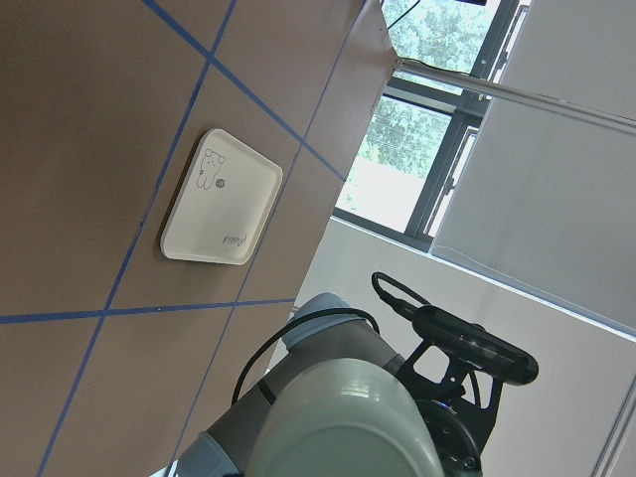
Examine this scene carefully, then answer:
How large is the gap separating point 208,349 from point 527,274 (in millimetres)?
1754

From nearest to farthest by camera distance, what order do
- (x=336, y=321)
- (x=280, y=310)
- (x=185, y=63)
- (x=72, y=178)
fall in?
(x=336, y=321) < (x=72, y=178) < (x=185, y=63) < (x=280, y=310)

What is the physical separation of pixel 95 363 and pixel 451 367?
561 millimetres

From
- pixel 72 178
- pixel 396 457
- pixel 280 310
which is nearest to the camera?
pixel 396 457

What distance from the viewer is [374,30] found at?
1.148 m

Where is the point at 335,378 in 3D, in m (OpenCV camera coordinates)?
(0.009, 0.073, 0.246)

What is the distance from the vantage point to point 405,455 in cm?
21.6

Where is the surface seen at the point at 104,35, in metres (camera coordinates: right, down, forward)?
(-0.230, -0.221, 0.496)

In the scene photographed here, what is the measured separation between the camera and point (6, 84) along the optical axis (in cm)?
42.4

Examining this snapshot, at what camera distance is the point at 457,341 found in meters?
0.325

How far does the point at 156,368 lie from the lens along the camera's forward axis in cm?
85.2

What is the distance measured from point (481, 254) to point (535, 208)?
0.336m

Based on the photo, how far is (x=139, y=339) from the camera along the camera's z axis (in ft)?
2.518

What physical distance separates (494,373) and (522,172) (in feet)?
7.159

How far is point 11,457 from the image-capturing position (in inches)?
23.87

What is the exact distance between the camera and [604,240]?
6.970ft

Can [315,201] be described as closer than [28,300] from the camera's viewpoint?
No

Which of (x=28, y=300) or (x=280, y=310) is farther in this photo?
(x=280, y=310)

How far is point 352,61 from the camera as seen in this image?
1104mm

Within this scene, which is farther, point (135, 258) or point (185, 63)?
point (135, 258)

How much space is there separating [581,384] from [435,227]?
103.5 cm

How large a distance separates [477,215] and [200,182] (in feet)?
6.156

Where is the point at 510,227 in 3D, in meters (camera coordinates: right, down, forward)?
(0.948, -0.066, 2.276)
